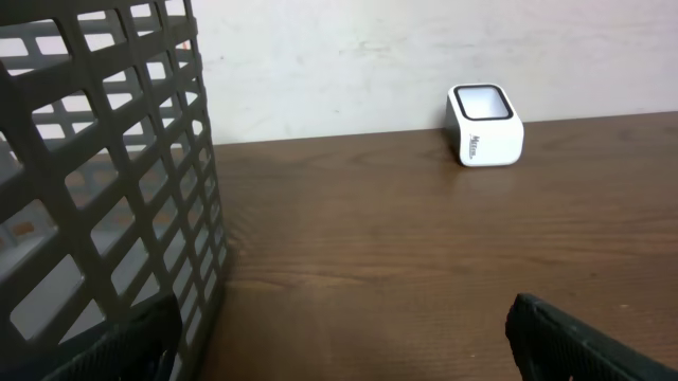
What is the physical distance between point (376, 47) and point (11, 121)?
513mm

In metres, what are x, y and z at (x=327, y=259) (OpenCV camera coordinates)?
(-0.014, 0.070, 0.351)

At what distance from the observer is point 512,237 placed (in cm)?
36.6

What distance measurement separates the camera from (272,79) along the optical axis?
0.559m

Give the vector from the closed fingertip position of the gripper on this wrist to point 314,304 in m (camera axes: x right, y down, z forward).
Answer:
(-0.023, 0.066, 0.209)

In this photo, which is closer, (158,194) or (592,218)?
(158,194)

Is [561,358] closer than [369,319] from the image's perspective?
Yes

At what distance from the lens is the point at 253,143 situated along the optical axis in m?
0.608

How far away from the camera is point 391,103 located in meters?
0.589

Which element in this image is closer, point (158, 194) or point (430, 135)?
point (158, 194)

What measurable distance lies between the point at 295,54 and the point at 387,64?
148 mm

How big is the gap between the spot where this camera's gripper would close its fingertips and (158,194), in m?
0.135

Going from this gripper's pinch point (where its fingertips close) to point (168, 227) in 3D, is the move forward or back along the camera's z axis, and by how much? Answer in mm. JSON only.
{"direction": "forward", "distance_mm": 102}

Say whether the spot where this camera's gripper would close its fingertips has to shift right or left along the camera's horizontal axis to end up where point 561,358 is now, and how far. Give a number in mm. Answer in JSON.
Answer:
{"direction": "right", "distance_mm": 46}

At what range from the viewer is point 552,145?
53.9cm

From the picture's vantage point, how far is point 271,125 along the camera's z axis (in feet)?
1.965

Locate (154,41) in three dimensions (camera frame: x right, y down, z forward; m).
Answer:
(-0.096, -0.077, 0.175)

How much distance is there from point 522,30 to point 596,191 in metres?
0.280

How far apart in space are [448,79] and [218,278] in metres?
0.472

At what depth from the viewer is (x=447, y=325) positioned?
0.280m

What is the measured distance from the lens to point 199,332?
262 millimetres

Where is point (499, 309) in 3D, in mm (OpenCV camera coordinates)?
(134, 100, 290)

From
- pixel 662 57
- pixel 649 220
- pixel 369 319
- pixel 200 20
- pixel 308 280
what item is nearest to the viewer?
pixel 369 319

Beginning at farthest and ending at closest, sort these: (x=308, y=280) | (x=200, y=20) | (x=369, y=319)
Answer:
(x=200, y=20)
(x=308, y=280)
(x=369, y=319)

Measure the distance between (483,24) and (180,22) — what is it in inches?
19.09

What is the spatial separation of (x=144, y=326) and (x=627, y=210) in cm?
49.1

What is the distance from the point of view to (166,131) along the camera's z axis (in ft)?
0.641
